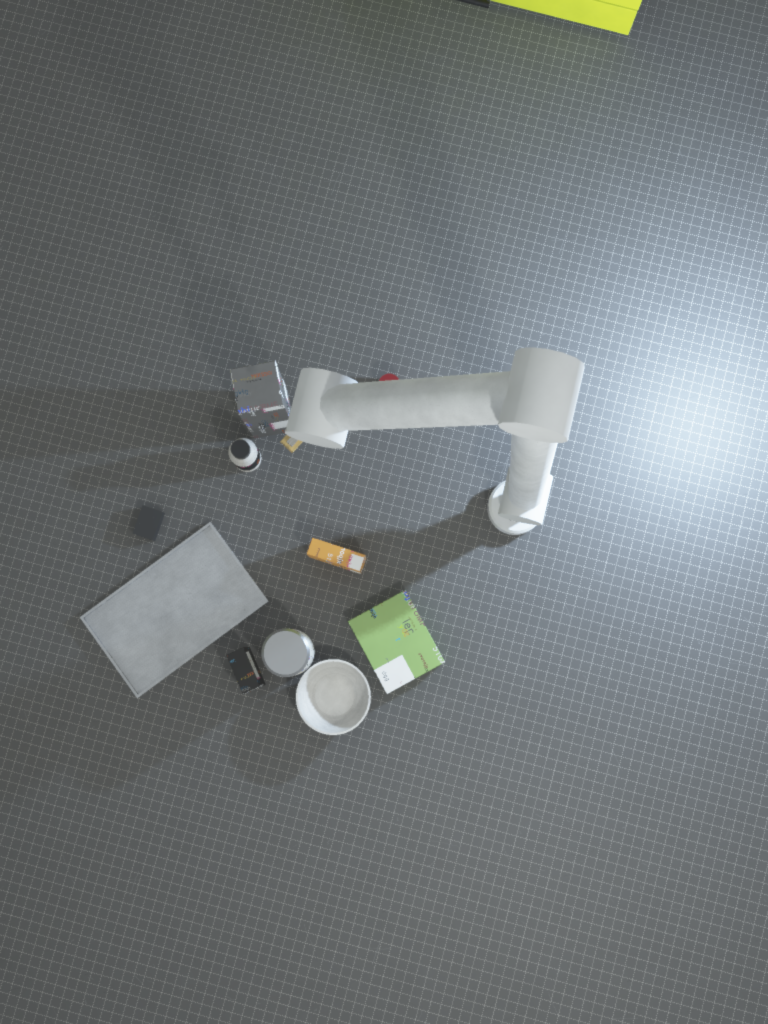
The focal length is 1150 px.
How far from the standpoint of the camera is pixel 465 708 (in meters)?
1.85

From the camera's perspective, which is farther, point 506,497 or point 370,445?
point 370,445

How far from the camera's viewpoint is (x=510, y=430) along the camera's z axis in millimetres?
1110

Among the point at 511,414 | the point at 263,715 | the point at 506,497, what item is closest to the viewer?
the point at 511,414

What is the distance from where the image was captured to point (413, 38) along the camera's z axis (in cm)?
197.8

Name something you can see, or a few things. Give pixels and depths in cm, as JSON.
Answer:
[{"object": "bowl", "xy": [333, 697], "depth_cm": 184.7}, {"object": "bottle", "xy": [244, 454], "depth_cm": 180.1}]

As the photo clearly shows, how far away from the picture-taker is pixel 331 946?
180.7 cm

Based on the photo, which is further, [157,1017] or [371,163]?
[371,163]

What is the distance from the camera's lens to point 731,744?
1.84 m

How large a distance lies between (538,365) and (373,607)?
0.83 meters

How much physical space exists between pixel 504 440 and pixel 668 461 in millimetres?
271

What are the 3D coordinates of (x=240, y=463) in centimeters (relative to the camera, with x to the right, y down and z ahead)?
(-22.7, -7.7, 182.4)

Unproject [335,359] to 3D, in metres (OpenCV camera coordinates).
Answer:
(-0.081, -0.254, 1.915)

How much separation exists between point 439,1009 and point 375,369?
1.02 meters

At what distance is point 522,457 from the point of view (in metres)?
1.30

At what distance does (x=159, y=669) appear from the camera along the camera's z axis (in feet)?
6.09

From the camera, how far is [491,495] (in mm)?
1855

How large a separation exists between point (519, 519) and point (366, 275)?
0.51m
